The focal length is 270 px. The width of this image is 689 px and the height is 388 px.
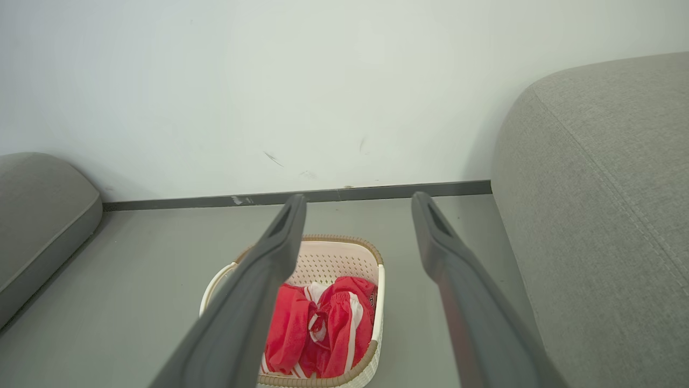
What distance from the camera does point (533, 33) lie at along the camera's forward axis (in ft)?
1.418

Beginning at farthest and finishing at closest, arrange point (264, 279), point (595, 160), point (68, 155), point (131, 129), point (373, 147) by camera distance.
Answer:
point (68, 155) → point (131, 129) → point (373, 147) → point (595, 160) → point (264, 279)

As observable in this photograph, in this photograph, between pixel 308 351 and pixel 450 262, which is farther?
pixel 308 351

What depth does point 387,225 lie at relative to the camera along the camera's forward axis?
689 millimetres

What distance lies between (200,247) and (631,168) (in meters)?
0.913

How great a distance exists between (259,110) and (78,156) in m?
0.780

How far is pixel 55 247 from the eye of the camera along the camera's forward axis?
0.781 meters

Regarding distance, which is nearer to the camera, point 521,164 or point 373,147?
point 521,164

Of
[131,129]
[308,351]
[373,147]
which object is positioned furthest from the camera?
[131,129]

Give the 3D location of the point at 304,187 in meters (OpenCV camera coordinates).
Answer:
(-0.123, -0.007, 0.792)

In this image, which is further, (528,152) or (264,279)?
(528,152)

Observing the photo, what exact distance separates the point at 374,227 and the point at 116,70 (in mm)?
753

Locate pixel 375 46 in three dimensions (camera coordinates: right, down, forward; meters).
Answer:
(0.056, -0.267, 0.495)

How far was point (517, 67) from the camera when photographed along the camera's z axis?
0.473 meters

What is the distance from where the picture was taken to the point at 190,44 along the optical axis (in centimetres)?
55.6

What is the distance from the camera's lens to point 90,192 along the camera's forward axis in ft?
3.021

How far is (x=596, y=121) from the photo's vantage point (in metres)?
0.285

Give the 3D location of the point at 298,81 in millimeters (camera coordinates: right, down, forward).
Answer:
(-101, -232, 571)

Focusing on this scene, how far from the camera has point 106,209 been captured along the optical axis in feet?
3.564

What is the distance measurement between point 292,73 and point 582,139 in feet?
1.642

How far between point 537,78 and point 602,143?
277 mm

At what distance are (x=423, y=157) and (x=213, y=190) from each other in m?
0.677

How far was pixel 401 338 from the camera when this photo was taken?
1.588ft
